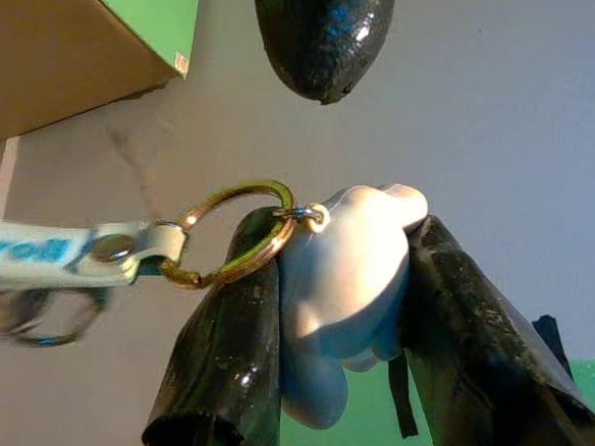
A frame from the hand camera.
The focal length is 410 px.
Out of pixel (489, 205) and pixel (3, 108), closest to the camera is pixel (489, 205).
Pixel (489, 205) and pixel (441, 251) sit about 375 mm from each other.
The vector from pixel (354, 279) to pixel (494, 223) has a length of 381 mm.
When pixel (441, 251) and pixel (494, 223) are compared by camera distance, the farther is pixel (494, 223).
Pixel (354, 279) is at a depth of 71 mm.
